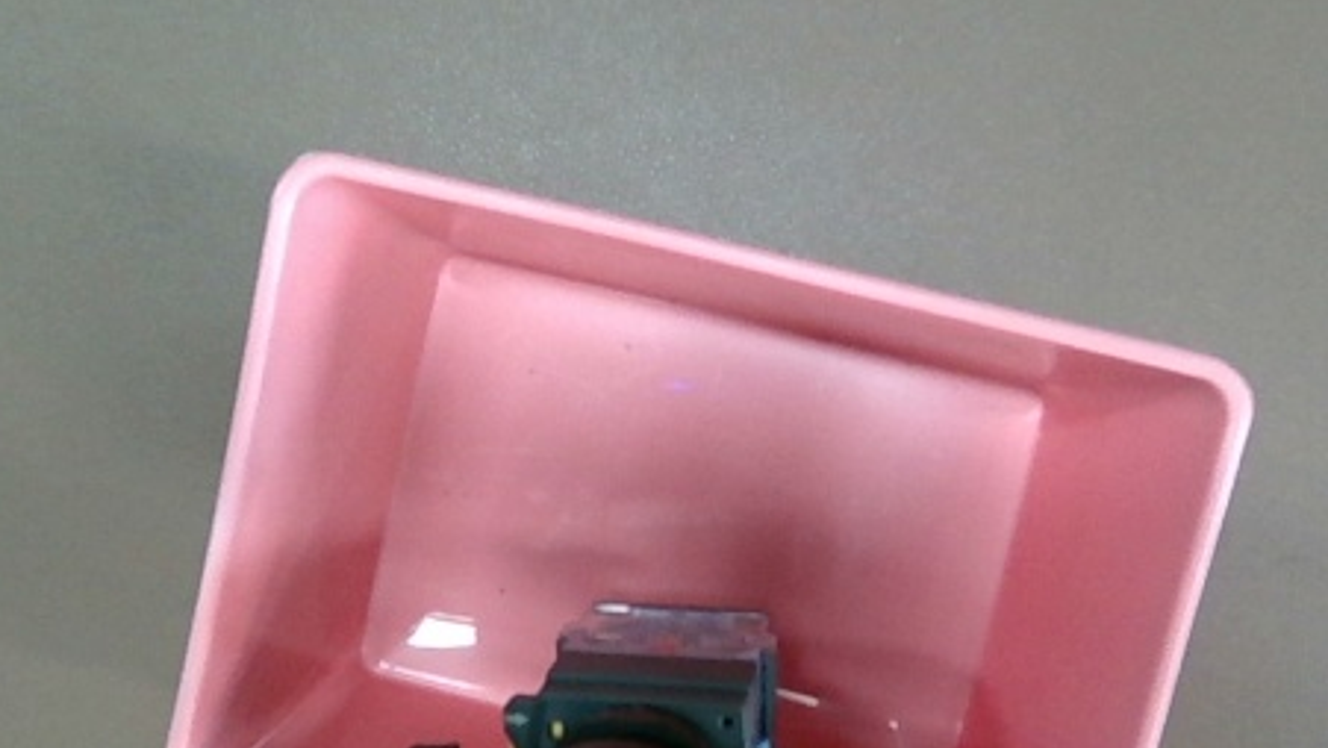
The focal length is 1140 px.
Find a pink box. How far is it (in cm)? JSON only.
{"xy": [519, 413], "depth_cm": 23.4}
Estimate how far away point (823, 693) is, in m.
0.237
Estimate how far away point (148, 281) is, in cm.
23.6
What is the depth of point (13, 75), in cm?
23.3
